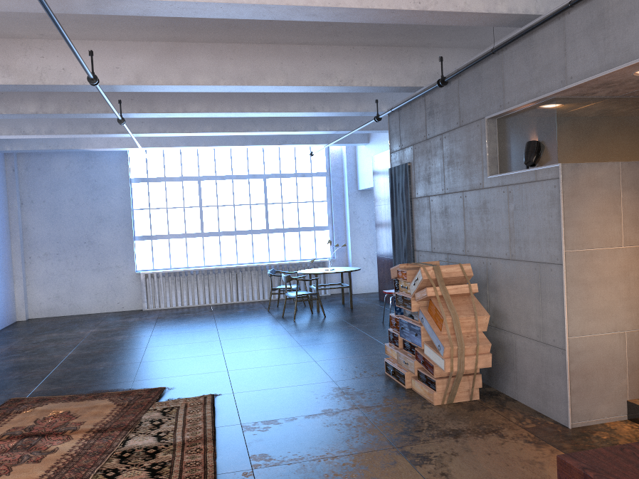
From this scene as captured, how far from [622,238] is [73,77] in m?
6.01

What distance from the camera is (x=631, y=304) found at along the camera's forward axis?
507 centimetres

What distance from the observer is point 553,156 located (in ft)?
17.0

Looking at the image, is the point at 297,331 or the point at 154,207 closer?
the point at 297,331

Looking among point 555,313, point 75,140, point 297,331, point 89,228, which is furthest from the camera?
point 89,228

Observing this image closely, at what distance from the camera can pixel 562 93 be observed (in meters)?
5.01

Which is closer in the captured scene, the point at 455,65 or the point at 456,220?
the point at 456,220

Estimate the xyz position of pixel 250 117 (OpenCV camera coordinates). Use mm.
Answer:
(-1248, -2197, 11515)

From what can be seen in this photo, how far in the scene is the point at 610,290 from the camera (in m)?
5.03

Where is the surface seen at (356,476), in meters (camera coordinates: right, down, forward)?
(0.26, 1.64, 4.35)

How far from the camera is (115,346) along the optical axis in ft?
32.9

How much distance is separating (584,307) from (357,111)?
5713 millimetres

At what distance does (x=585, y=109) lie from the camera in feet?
17.0

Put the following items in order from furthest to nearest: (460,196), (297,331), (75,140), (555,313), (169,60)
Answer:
(75,140) > (297,331) > (169,60) > (460,196) > (555,313)

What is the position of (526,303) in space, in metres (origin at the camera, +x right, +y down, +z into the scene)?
(1.86, 0.58, 5.55)

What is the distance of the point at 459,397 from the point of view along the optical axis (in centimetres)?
590

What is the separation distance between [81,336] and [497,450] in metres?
8.64

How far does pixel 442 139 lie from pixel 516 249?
6.62ft

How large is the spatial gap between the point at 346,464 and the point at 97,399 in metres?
3.36

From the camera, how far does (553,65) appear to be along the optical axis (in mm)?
4927

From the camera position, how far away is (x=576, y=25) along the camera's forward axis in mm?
4609

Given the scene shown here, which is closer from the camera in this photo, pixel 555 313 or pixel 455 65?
pixel 555 313

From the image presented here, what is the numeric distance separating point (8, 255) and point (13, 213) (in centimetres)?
92
